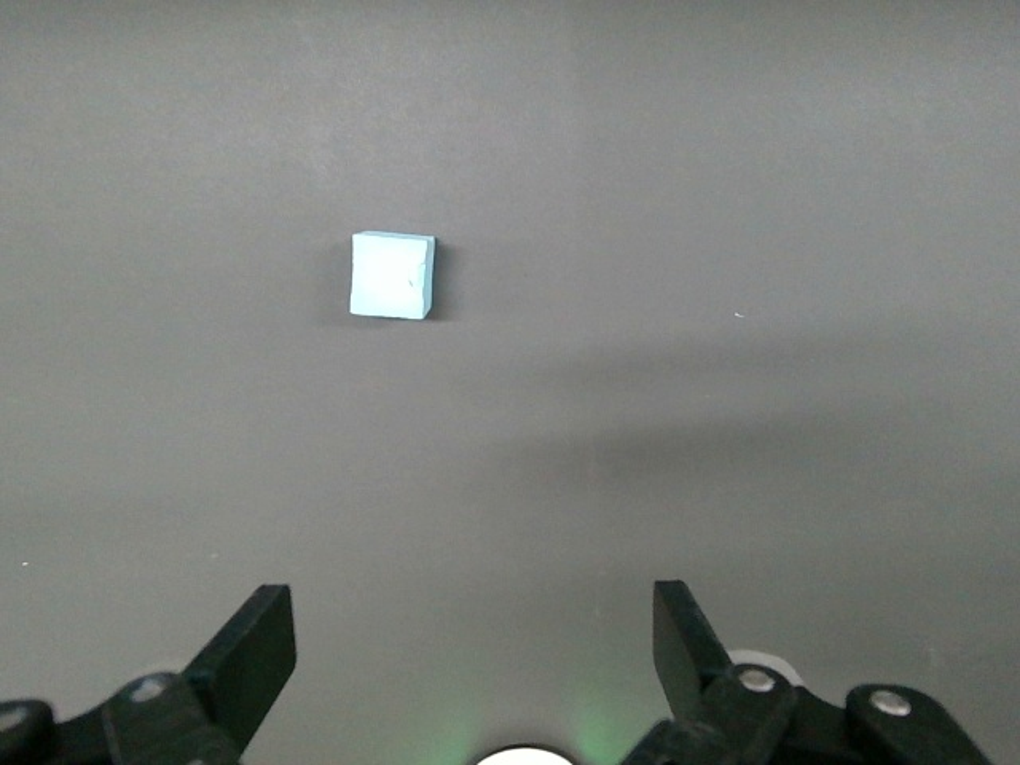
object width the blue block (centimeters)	6
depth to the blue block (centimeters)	48
